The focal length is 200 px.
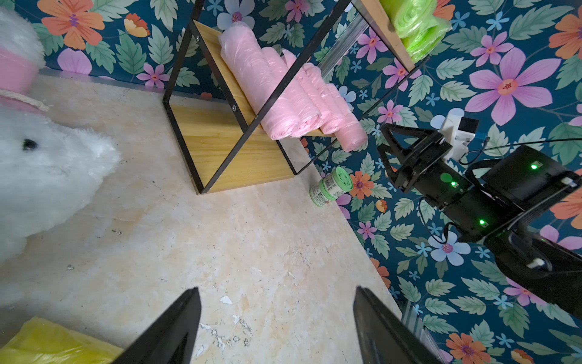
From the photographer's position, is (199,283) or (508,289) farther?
(508,289)

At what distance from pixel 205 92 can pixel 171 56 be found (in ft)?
0.400

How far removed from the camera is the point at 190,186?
0.373 m

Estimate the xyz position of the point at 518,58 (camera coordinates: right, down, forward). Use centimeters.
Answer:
(51.8, -25.5, 44.3)

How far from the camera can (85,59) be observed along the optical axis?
357 mm

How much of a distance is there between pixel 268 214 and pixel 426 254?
19.78 inches

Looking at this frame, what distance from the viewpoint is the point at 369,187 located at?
67.8 cm

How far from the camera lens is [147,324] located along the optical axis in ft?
0.804

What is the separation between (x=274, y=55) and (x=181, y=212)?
279 mm

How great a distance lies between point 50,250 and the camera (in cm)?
22.6

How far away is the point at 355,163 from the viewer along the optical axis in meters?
0.697

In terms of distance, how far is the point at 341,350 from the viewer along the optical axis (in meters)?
0.401

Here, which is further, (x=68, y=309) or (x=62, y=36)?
(x=62, y=36)

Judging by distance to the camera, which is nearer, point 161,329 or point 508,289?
point 161,329

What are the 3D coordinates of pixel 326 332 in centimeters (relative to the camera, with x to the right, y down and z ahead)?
(8.9, 27.3, 39.7)

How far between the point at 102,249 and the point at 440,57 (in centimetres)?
78.9

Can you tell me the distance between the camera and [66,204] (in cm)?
20.6
